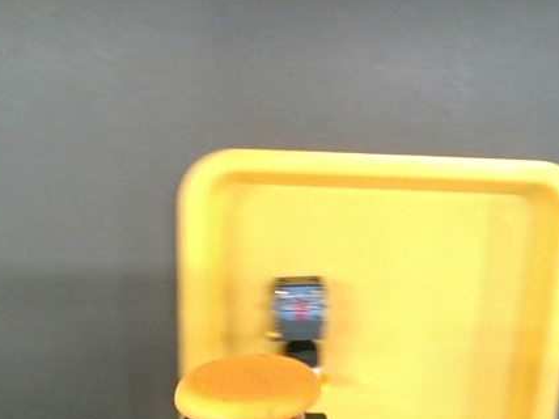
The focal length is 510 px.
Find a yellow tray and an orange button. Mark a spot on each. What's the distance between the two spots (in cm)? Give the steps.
Yellow tray: at (448, 258), depth ≈ 36.2 cm
Orange button: at (250, 396), depth ≈ 13.2 cm
Difference in the image plane ≈ 13.5 cm
Depth difference = 36.2 - 13.2 = 23.0 cm
Distance = √(difference in the image plane² + depth difference²) = √(13.5² + 23.0²) = 26.7 cm
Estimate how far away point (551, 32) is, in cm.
33.0
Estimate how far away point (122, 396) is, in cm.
39.3
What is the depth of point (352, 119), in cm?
34.5
